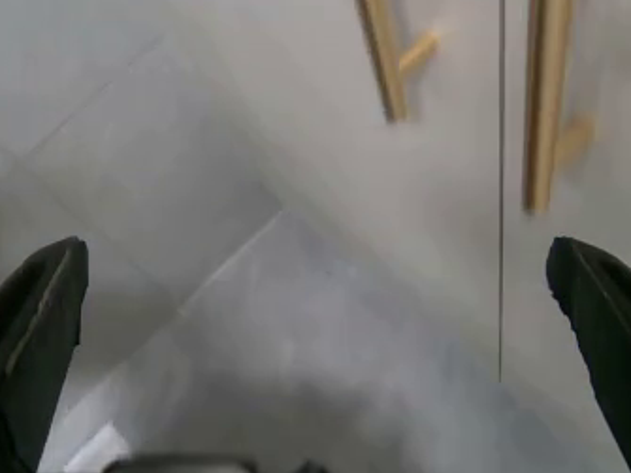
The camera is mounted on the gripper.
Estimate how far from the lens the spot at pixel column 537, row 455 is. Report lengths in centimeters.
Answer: 71.7 centimeters from the camera.
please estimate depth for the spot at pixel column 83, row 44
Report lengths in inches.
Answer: Roughly 22.2 inches from the viewpoint.
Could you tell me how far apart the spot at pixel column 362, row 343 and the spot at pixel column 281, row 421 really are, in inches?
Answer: I get 6.2 inches.
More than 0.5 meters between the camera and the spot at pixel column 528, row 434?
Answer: yep
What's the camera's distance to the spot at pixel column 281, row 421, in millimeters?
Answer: I'd estimate 858 millimeters.
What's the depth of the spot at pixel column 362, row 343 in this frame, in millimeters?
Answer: It's about 859 millimeters away.
